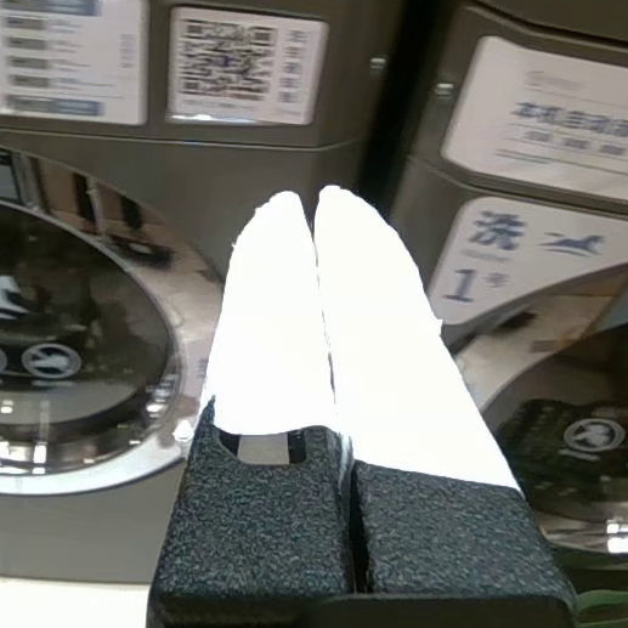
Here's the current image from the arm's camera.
Input: Jaw opening for the QR code label at [245, 56]?
Output: roughly 0.101 m
